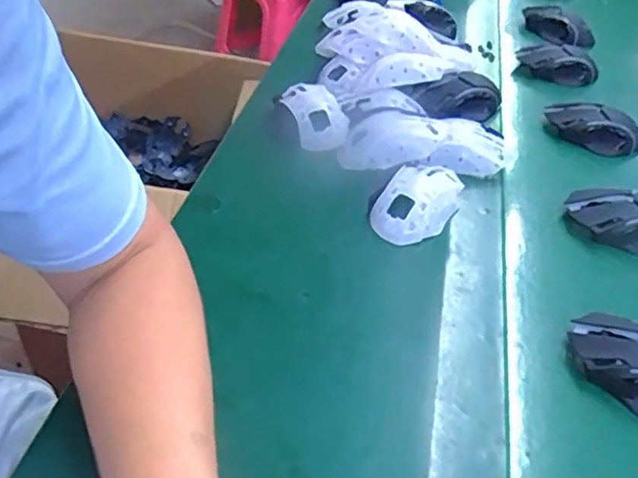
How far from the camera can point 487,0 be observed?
100.3 centimetres

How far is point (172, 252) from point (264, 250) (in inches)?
5.32

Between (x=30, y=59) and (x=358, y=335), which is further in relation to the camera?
(x=358, y=335)

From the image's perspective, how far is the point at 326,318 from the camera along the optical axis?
463mm

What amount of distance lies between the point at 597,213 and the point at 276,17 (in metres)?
1.26

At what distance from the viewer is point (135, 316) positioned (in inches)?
13.92

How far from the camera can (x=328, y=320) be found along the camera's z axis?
1.515 feet

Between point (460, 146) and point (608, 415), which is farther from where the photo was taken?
point (460, 146)

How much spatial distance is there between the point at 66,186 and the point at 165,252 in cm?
8.4

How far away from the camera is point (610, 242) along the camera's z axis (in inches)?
22.29

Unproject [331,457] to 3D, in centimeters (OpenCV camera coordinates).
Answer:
(0.8, 14.3, 38.5)

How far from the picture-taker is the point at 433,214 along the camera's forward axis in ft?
1.76

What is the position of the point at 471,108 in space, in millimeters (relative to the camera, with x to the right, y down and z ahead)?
(174, -149, 678)

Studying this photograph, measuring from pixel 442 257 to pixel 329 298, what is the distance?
0.12 metres

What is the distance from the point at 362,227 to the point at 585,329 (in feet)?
0.66

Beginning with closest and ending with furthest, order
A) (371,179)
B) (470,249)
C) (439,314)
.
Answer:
1. (439,314)
2. (470,249)
3. (371,179)

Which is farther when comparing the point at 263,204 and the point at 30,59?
the point at 263,204

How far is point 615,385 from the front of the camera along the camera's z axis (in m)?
0.44

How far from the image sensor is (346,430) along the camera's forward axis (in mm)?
400

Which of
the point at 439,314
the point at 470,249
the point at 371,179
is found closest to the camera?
the point at 439,314

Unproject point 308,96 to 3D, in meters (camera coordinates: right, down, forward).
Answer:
(-0.012, -0.153, 0.630)

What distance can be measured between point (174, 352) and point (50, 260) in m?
0.09

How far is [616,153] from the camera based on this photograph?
68.6 centimetres
